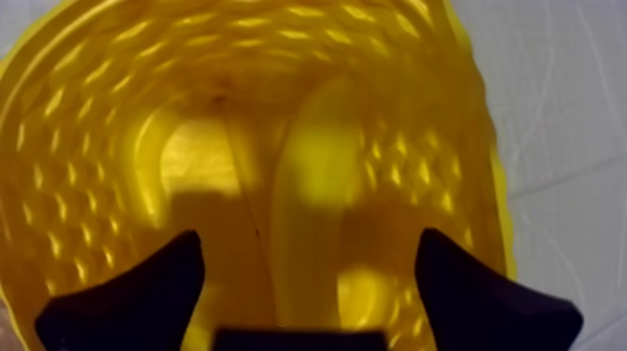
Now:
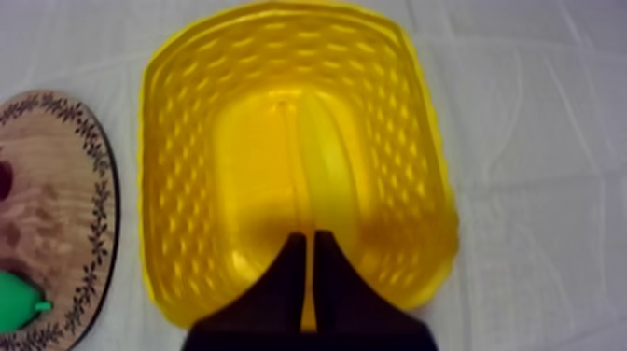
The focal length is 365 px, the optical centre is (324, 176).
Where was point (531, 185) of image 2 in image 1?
[562, 176]
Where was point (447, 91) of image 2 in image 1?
hidden
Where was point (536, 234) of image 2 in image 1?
[564, 237]
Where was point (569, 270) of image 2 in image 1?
[591, 269]
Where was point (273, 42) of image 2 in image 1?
[189, 16]
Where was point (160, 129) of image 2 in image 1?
[33, 233]
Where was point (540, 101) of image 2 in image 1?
[573, 59]
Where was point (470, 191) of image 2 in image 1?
hidden
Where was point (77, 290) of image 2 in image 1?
out of view
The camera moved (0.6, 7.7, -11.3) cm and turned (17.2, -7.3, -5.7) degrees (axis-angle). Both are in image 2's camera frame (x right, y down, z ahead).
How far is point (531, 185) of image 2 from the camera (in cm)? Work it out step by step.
Match in image 1: (562, 176)
Lens distortion: too large to triangulate
Depth ≈ 31.1 cm
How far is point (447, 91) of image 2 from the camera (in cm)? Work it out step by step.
Match in image 1: hidden, so can't triangulate
Depth ≈ 33.3 cm
